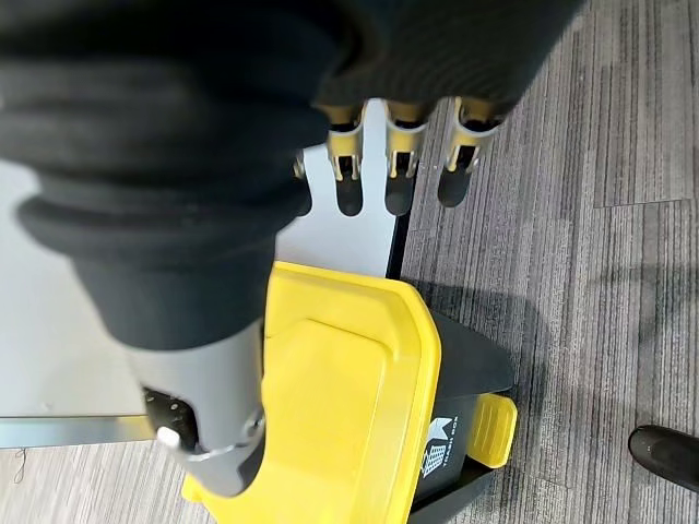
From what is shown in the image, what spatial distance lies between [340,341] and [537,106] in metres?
0.659

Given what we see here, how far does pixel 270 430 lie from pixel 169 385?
332mm

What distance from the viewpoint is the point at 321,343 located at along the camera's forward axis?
352 millimetres

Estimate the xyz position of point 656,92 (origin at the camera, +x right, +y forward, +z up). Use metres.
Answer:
(0.533, 0.557, 0.308)

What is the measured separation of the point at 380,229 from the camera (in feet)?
2.604

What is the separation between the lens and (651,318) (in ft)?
1.654

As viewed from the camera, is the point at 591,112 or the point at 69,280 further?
the point at 591,112

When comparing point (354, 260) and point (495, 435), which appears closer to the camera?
point (495, 435)

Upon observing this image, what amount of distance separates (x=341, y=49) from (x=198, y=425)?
0.080 meters

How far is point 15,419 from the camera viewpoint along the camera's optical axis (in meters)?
0.329

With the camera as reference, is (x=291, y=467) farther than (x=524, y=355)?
No

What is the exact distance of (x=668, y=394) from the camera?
47.2 centimetres

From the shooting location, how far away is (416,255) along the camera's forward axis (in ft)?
2.556

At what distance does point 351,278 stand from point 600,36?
2.321 ft

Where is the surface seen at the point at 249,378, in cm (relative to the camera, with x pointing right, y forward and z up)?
(-2.0, 7.9, -2.3)

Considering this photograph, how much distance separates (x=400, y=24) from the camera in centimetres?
5.2

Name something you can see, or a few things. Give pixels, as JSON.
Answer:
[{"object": "lid", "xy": [338, 414]}, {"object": "pedal", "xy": [489, 428]}, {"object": "can", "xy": [460, 371]}]

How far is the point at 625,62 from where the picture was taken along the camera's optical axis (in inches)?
23.44
